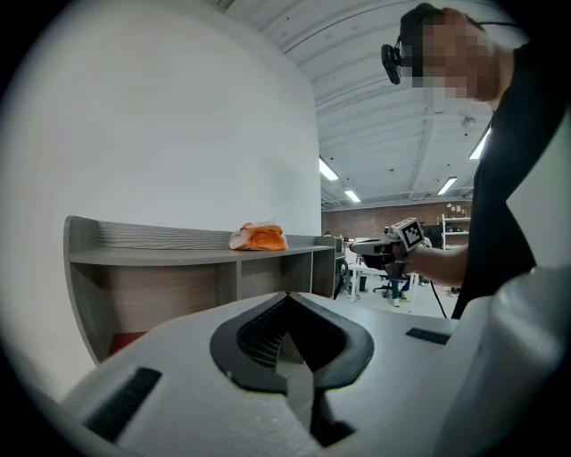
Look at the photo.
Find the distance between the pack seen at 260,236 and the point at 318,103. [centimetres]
185.4 cm
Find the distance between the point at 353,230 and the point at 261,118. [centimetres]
503.8 cm
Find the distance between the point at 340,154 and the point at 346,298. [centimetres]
297.2 cm
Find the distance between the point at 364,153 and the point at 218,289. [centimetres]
297.5 cm
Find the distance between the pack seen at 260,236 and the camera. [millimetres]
386 mm
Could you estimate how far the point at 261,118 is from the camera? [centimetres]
50.6 cm
